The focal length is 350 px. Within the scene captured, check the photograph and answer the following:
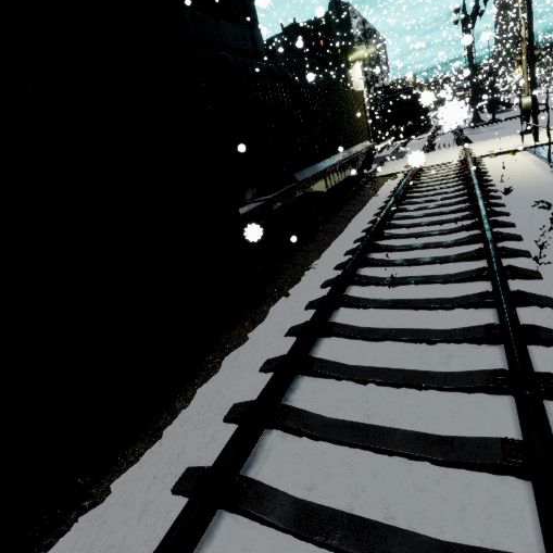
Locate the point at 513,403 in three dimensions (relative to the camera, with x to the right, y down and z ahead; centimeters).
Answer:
(190, 101, 294)

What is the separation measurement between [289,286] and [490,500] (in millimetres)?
4703

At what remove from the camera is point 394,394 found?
3.38m

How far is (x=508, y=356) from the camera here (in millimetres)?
3281

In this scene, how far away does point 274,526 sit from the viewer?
2.48 metres

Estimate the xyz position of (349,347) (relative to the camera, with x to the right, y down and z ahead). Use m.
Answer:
(0.86, 0.82, 4.23)

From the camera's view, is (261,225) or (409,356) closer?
(409,356)

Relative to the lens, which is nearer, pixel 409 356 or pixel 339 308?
pixel 409 356

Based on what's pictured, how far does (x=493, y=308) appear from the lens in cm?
424

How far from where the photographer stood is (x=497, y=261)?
15.5ft

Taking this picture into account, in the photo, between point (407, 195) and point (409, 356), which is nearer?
point (409, 356)

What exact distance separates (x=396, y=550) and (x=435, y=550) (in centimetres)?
21

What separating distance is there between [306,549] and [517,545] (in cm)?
120

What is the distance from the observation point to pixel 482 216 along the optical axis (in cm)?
653

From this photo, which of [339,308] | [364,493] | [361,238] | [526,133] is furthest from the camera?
[526,133]

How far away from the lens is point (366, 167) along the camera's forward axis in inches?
656

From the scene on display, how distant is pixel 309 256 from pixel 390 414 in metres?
5.15

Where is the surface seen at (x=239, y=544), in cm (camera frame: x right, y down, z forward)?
(-25, 177, 246)

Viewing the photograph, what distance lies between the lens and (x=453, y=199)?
9.38 metres

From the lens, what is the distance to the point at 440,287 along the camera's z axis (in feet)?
16.5

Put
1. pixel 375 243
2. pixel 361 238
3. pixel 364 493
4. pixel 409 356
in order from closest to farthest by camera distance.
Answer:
1. pixel 364 493
2. pixel 409 356
3. pixel 375 243
4. pixel 361 238

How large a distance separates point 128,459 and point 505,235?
6.36 m

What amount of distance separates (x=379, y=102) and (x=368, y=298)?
4852 centimetres
